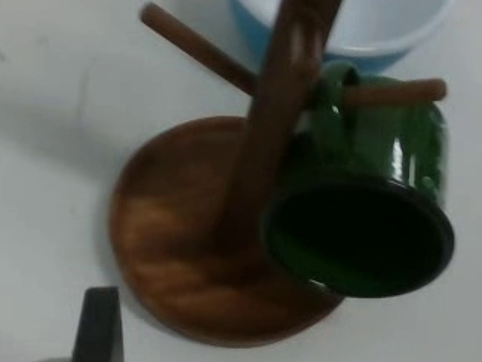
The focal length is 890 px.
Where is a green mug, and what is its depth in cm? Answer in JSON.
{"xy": [356, 226], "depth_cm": 46.2}
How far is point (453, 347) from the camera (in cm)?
50.0
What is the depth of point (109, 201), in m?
0.52
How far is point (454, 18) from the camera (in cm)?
62.9
